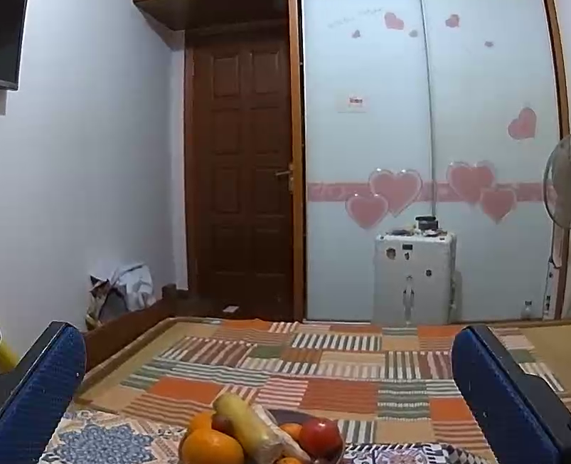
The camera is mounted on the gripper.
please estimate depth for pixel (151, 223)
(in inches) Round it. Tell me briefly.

From where the picture was taken, pixel (151, 223) is about 112 inches away.

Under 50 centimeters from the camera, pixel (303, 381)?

Nope.

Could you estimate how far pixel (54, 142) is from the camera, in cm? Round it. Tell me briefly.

Pixel (54, 142) sits 181 centimeters from the camera.

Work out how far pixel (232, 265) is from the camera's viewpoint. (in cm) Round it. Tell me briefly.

The camera sees pixel (232, 265) at a depth of 312 centimeters.

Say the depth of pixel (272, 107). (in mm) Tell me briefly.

The estimated depth of pixel (272, 107) from the camera is 2953 millimeters.

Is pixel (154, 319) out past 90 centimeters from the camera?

Yep.

